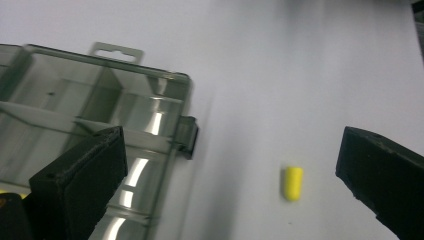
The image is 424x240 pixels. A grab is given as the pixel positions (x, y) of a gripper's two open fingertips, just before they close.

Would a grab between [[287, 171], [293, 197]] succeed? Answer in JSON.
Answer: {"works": false, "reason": "too_narrow"}

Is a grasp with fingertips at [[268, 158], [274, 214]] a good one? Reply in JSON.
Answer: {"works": false, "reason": "misses"}

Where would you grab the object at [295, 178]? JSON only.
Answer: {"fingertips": [[268, 181], [311, 186]]}

